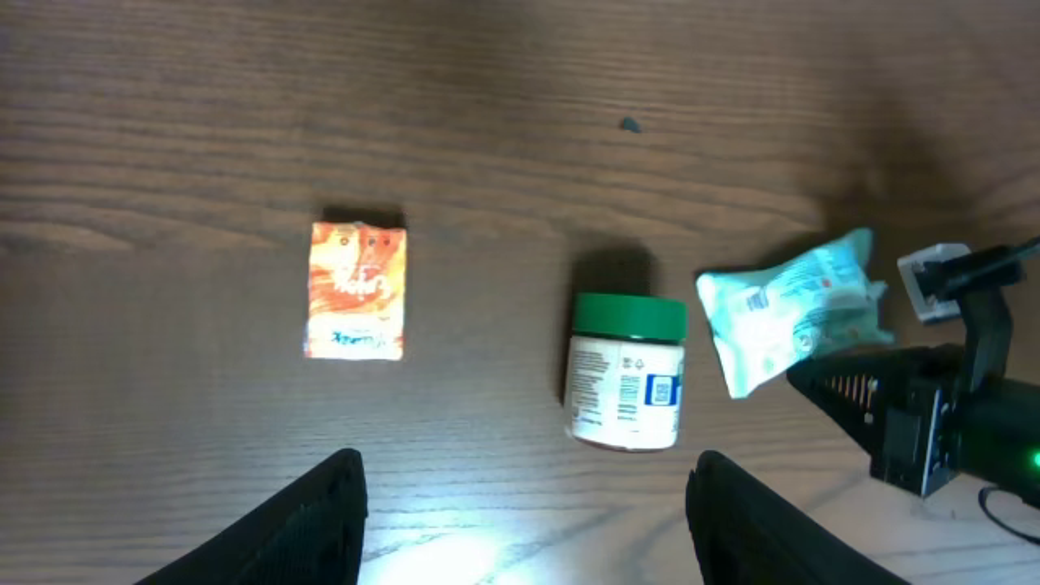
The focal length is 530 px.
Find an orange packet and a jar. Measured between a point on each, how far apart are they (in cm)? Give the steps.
Orange packet: pixel (355, 316), depth ≈ 28.9 cm
Jar: pixel (626, 355), depth ≈ 28.3 cm
Offset in the image plane ≈ 14.9 cm
Depth offset = 28.9 − 28.3 = 0.6 cm
Total distance = √(offset in the image plane² + depth offset²) = √(14.9² + 0.6²) = 14.9 cm
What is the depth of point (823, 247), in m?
0.370
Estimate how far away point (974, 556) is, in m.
0.410
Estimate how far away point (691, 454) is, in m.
0.361
